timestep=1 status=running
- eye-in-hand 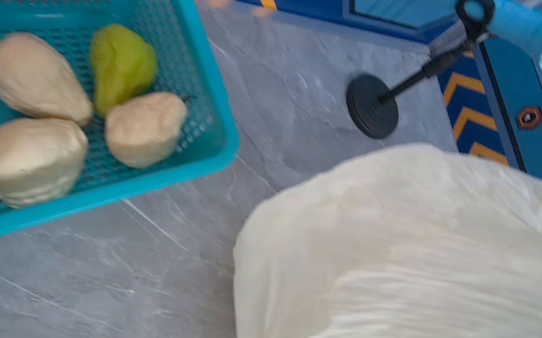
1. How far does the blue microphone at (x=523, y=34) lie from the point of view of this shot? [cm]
39.5 centimeters.
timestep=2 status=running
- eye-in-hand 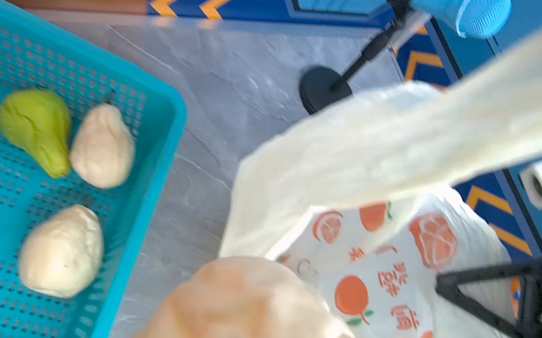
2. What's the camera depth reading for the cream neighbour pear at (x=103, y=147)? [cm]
33.6 centimeters.
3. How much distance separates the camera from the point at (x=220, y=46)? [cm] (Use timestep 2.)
55.0 centimeters.
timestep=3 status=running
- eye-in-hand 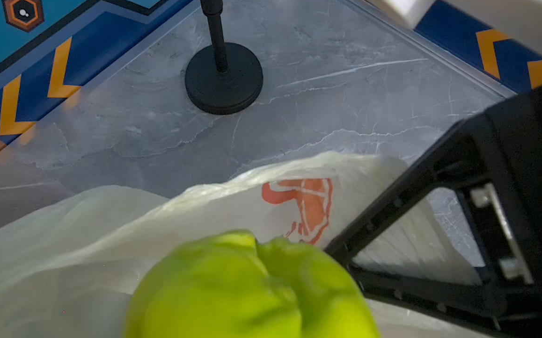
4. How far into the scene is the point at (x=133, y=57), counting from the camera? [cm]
51.3 centimeters.
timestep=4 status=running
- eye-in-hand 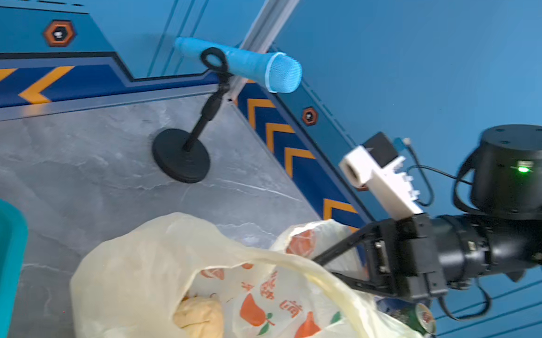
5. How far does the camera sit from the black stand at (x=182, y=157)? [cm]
60.2 centimeters.
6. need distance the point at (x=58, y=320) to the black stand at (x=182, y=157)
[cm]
32.6 centimeters.
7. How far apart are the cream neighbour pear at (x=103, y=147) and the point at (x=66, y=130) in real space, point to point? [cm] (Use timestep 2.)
5.6 centimeters.
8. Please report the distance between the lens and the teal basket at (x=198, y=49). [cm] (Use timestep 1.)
32.3 centimeters.
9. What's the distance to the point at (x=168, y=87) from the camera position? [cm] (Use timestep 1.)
36.5 centimeters.
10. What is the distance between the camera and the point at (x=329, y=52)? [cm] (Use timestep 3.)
52.2 centimeters.
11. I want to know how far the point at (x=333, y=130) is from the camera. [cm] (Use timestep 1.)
53.6 centimeters.
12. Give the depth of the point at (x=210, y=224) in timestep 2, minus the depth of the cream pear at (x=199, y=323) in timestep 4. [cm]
5.8 centimeters.
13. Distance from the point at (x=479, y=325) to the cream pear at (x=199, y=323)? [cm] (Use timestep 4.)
68.6 centimeters.
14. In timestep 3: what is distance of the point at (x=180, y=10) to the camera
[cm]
55.8 centimeters.
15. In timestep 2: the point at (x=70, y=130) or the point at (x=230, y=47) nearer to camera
The point at (x=70, y=130).
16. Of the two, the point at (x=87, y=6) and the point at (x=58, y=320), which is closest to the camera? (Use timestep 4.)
The point at (x=58, y=320).
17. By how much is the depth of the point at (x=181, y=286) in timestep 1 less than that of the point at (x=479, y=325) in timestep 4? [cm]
37.3 centimeters.
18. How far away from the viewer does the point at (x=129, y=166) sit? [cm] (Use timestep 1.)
33.0 centimeters.
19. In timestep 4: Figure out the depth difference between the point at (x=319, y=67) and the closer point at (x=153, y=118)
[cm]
15.1 centimeters.
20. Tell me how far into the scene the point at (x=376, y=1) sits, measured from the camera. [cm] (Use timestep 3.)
11.6 centimeters.
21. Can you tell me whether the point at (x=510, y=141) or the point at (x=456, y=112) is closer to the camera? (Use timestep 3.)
The point at (x=510, y=141).
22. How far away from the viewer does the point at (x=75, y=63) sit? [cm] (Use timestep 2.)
33.3 centimeters.
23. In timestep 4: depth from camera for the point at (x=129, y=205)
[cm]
49.2 centimeters.
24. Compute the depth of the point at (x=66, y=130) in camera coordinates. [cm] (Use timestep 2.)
35.2 centimeters.
